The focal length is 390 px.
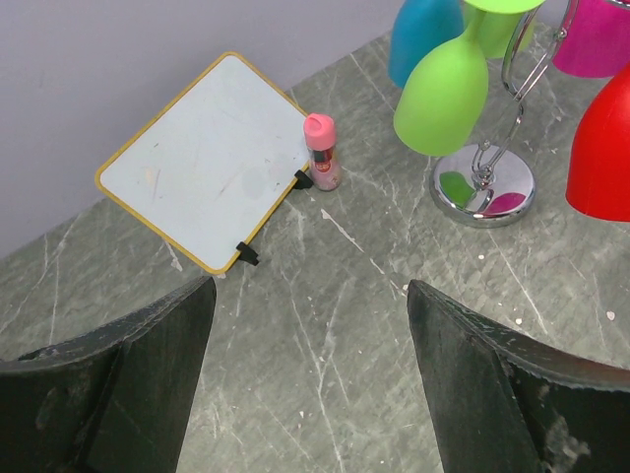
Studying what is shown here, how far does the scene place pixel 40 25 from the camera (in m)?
0.46

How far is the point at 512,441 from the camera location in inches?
2.77

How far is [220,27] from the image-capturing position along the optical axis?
1.947ft

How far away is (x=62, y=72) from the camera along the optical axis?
50.9 centimetres

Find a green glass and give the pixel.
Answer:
(443, 88)

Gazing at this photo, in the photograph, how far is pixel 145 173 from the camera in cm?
51.9

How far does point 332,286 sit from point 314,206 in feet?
0.45

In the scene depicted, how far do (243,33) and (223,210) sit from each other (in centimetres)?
30.2

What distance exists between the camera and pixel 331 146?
527mm

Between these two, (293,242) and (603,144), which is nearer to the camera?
(603,144)

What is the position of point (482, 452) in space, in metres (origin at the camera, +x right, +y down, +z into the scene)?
(0.036, 0.046, 0.082)

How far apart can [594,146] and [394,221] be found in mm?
298

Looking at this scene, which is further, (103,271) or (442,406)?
(103,271)

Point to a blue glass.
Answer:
(424, 34)

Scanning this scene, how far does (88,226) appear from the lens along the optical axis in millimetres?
641

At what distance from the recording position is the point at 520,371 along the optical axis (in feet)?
0.22

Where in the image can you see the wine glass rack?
(485, 183)

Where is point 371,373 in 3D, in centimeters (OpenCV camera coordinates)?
(6.9, 16.2, 46.2)

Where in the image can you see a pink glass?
[600, 34]

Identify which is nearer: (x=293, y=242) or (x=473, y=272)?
(x=473, y=272)

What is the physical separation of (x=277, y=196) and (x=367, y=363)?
0.27 meters

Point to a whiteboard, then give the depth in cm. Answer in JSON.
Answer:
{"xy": [207, 158], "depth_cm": 55.6}

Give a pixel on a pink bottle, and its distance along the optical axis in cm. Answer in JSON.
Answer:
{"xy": [323, 149], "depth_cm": 52.7}
